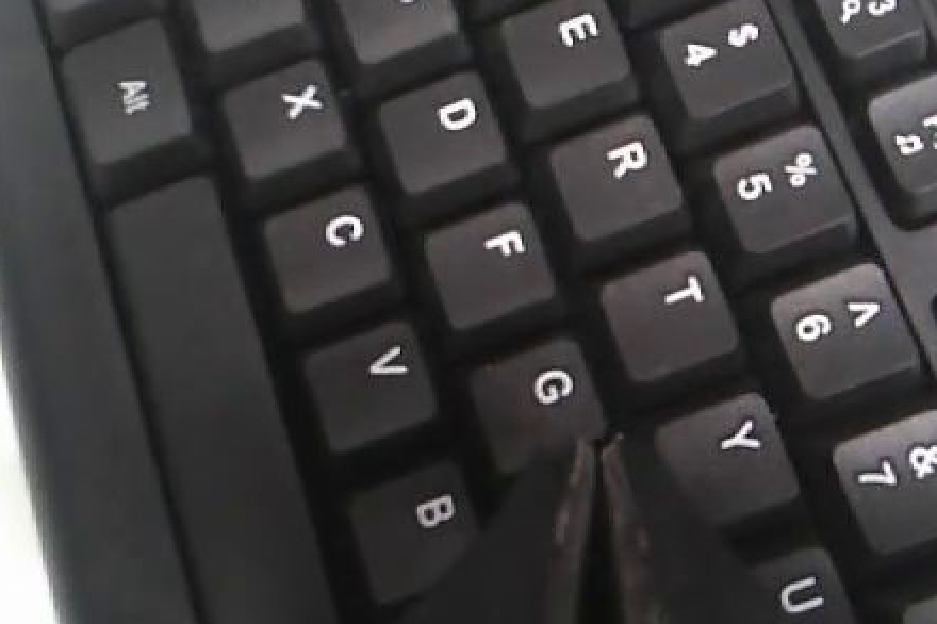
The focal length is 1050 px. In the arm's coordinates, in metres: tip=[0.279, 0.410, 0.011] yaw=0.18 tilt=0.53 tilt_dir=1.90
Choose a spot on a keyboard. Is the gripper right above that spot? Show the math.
Keyboard: at (422, 148)
Where the gripper would land: (599, 567)
Gap right in the picture ~ -0.024 m
Gap up in the picture ~ 0.052 m
Picture right, in the arm's axes = (cos(yaw), sin(yaw)) = (cos(0.18), sin(0.18)) = (0.984, 0.179)
Picture up, in the arm's axes = (-sin(yaw), cos(yaw)) = (-0.179, 0.984)
Move = gap right * picture right + gap up * picture up = -0.024 * (0.984, 0.179) + 0.052 * (-0.179, 0.984) = (-0.033, 0.047) m
New position = tip + move = (0.279, 0.410) + (-0.033, 0.047) = (0.246, 0.457) m
Distance to move = sqrt((-0.033)**2 + 0.047**2) = 0.057 m
Lined up (within 0.02 m)? 0.057 >= 0.02, so no
